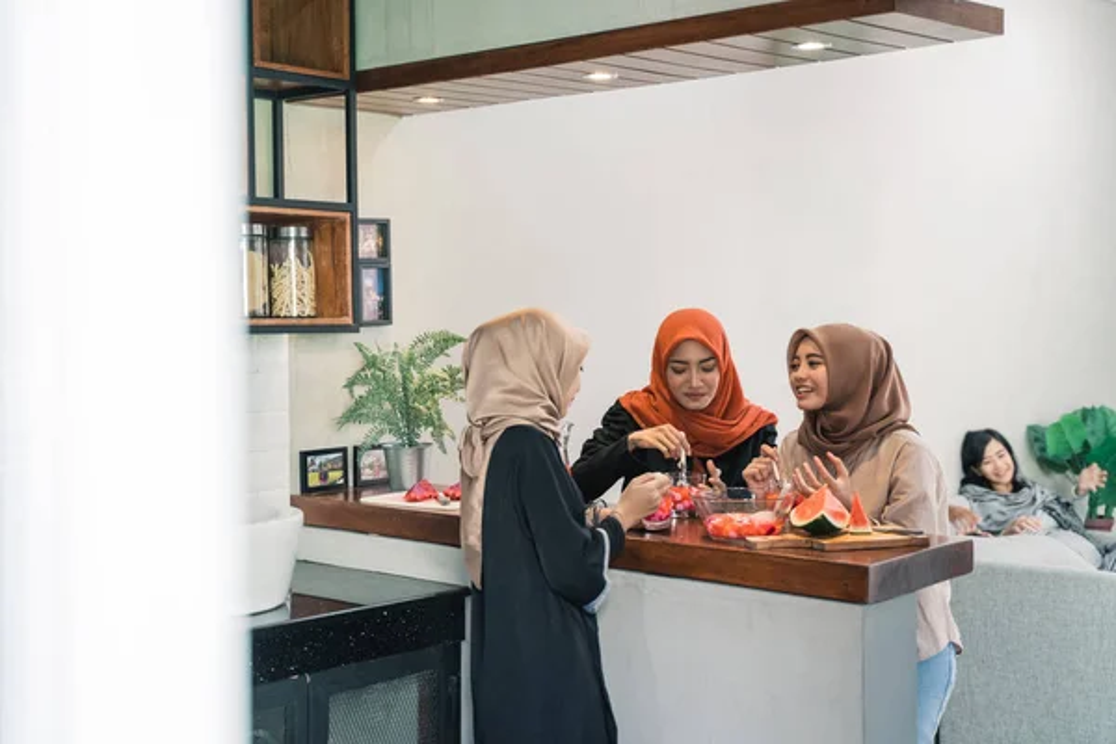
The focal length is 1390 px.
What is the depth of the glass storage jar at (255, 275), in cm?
351.0
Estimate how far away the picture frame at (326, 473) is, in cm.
399.6
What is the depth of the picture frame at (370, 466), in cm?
412.5
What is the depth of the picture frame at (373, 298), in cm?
432.8
